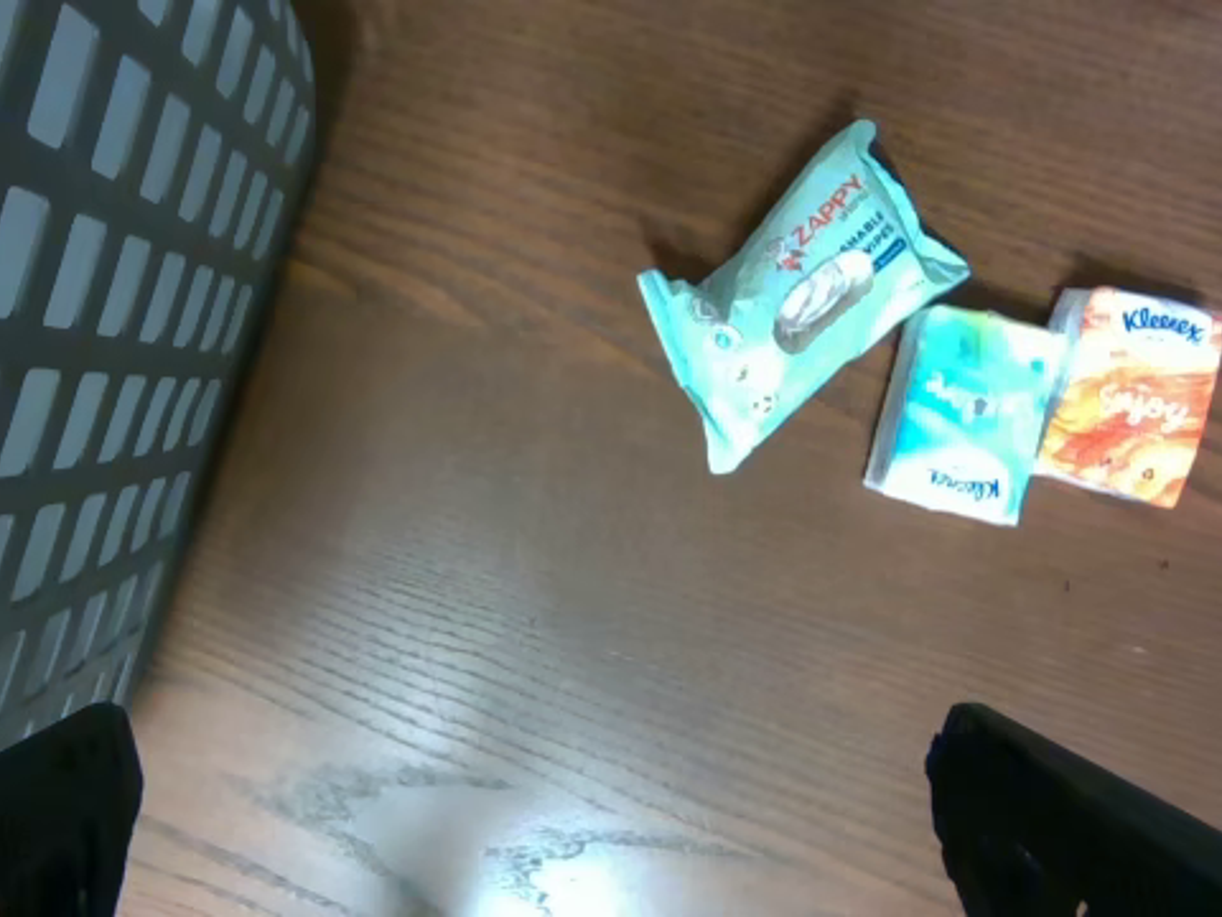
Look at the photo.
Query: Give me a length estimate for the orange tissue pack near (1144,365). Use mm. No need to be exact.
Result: 71
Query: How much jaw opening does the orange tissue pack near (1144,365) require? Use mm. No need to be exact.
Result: 49
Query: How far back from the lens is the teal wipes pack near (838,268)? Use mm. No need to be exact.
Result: 296
